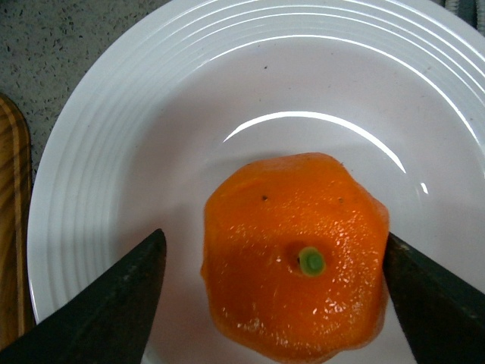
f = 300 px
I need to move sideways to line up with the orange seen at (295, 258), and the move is 5mm to the right.
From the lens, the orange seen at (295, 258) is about 88mm away.
